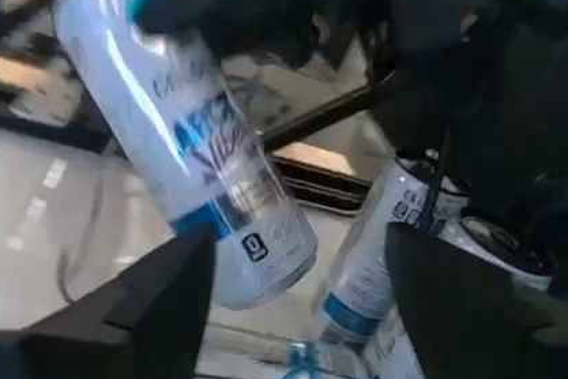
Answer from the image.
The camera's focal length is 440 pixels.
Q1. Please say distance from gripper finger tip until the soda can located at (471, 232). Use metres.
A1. 0.155 m.

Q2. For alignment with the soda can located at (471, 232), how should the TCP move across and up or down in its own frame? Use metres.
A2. Right by 0.096 m, then down by 0.056 m.

